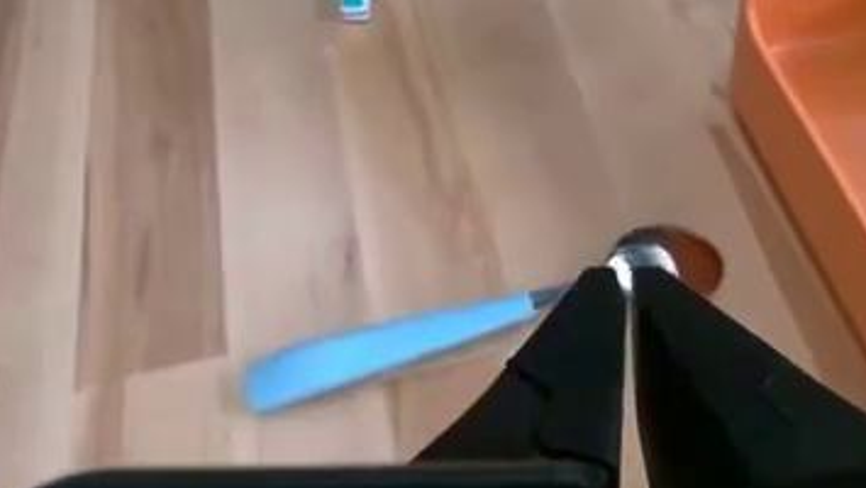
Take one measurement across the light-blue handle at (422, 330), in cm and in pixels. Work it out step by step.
True size ~ 8.9 cm
Edges: (245, 390), (532, 294)
Apparent size = sqrt((532 - 245)**2 + (390 - 294)**2) = 303 px
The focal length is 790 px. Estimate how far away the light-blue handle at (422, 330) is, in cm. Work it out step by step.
Distance from the camera = focal length * true size / apparent size = 790 * 8.9 / 303 = 23.2 cm
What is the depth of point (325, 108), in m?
0.294
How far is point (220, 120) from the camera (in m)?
0.288
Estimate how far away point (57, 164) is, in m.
0.272
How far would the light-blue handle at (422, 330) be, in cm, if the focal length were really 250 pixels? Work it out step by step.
Distance from the camera = focal length * true size / apparent size = 250 * 8.9 / 303 = 7.3 cm
